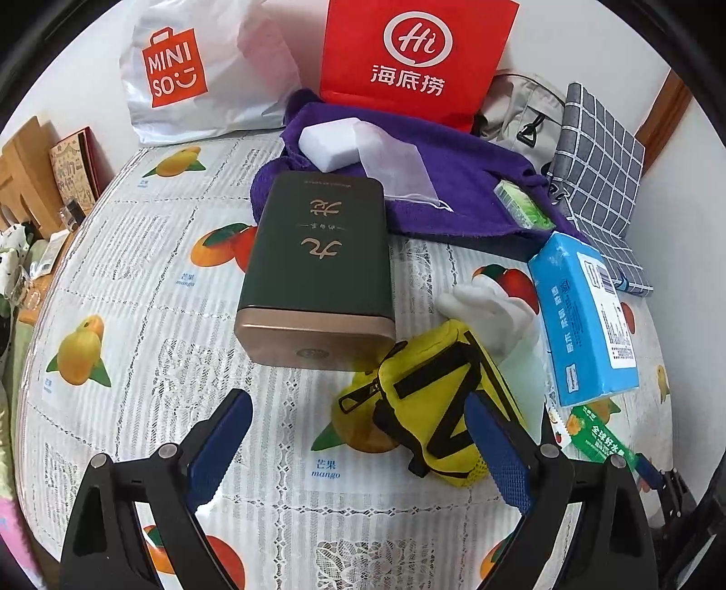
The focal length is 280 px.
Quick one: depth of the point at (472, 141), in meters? 0.322 m
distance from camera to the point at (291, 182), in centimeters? 16.5 cm
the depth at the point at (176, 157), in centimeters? 25.2 cm
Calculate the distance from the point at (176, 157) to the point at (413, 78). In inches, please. 12.5 in
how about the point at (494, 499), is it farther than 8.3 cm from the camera yes
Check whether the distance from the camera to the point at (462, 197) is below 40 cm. yes
